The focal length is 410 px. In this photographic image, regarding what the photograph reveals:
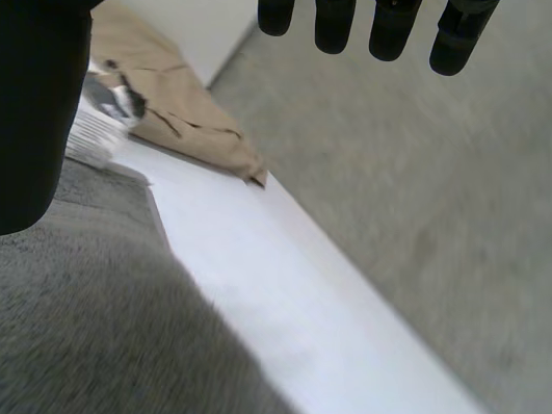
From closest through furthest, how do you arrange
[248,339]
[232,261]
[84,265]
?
[84,265] < [248,339] < [232,261]

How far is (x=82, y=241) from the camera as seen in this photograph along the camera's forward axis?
0.254 meters

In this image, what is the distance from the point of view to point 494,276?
0.587 meters

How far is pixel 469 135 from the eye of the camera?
2.082 ft

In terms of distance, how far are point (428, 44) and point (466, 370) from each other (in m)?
0.515

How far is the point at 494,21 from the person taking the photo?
2.104 ft

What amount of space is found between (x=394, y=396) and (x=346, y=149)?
444 mm

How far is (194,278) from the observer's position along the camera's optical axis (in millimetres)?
327

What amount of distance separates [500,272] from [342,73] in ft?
1.428

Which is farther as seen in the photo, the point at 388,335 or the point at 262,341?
the point at 388,335

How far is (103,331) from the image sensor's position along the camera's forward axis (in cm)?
21.4

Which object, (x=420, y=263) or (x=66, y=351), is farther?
(x=420, y=263)

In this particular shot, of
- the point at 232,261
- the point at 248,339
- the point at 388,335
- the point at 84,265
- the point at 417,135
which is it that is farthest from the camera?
the point at 417,135

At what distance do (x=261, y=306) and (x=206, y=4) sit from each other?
698mm

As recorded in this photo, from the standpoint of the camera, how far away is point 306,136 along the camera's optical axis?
79.6 centimetres

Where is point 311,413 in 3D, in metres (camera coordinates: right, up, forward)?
(0.025, -0.147, 0.294)

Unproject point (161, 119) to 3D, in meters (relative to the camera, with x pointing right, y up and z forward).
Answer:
(-0.133, 0.102, 0.467)

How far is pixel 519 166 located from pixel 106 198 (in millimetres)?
553

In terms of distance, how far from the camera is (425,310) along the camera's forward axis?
629 mm

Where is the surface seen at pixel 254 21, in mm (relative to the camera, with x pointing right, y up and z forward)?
(-49, 415, 903)

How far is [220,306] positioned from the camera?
32.1cm

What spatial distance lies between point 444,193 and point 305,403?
0.448 m

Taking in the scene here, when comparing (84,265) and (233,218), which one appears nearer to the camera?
(84,265)
